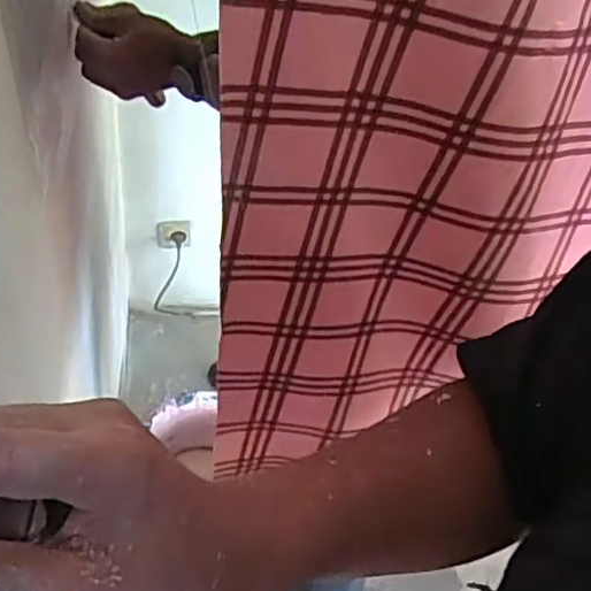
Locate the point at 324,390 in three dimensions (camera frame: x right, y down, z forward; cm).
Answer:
(2.0, 6.6, 50.2)

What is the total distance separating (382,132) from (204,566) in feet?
0.722

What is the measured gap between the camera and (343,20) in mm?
312

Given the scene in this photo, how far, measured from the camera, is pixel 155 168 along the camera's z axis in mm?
1439

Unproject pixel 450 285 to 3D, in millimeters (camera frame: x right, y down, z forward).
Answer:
(96, -6, 445)

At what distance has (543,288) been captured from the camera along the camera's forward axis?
1.505 feet

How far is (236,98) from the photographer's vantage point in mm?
328

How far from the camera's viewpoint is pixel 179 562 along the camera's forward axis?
0.255 m

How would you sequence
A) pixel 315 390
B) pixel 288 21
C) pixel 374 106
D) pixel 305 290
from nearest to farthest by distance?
pixel 288 21 < pixel 374 106 < pixel 305 290 < pixel 315 390

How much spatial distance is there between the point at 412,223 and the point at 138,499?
234 millimetres

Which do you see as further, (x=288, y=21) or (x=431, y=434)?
(x=431, y=434)

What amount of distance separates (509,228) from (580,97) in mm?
81

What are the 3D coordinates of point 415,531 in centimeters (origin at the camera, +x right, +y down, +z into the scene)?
(5.9, 11.6, 35.9)

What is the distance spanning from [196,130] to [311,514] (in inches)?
44.65

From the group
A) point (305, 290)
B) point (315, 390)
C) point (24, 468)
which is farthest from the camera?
point (315, 390)

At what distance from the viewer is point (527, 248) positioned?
1.402ft

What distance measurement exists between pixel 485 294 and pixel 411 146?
127mm

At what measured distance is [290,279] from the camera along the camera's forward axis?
16.67 inches

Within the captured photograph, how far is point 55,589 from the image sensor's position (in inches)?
9.30

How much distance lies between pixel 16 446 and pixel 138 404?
1425mm

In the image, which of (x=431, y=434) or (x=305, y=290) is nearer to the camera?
(x=431, y=434)

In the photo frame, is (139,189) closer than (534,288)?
No

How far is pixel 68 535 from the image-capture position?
0.810ft
